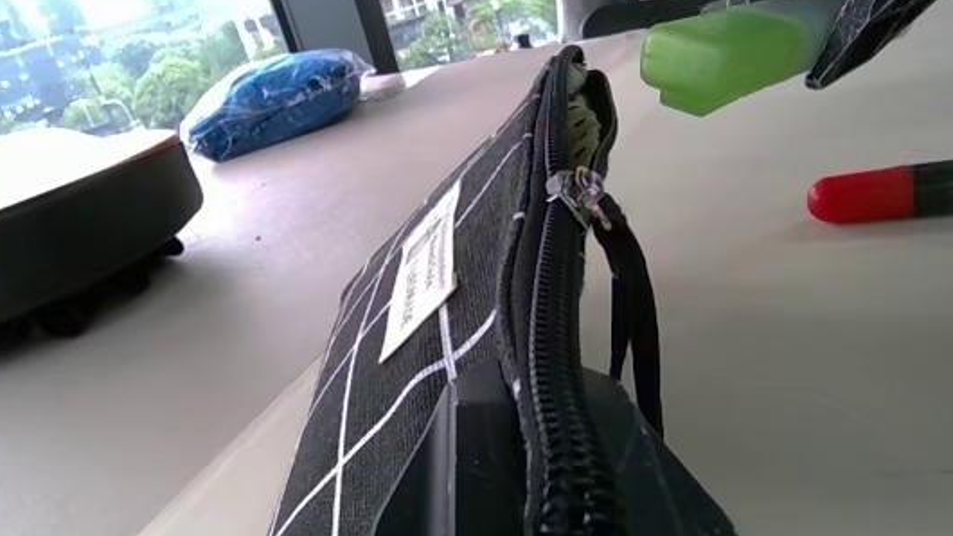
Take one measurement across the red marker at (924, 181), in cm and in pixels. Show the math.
Real size ≈ 1.7 cm
Edge pixels: (923, 164), (928, 214)
Size in the image = √((928 − 923)² + (214 − 164)²) = 50 px
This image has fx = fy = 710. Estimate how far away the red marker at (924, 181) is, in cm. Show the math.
Distance from the camera = focal length × real size ÷ size in the image = 710 × 1.7 ÷ 50 = 24.1 cm
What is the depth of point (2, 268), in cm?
31.9
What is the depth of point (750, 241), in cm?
26.2
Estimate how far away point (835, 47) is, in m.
0.17
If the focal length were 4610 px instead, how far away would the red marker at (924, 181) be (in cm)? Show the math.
Distance from the camera = focal length × real size ÷ size in the image = 4610 × 1.7 ÷ 50 = 156.7 cm
